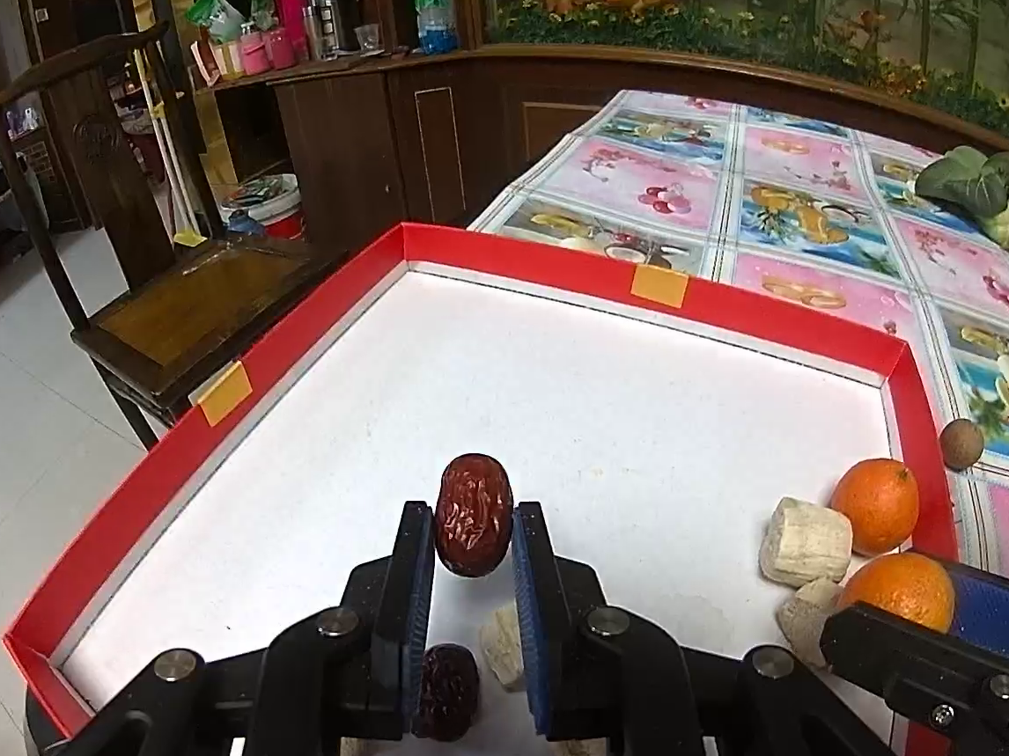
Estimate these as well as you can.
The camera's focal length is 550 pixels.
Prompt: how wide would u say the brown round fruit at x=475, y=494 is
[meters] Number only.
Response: 0.017

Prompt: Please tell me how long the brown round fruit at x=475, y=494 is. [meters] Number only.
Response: 0.028

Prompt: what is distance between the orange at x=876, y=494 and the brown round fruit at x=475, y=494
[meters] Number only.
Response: 0.127

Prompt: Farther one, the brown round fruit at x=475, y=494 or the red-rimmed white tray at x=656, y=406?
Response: red-rimmed white tray

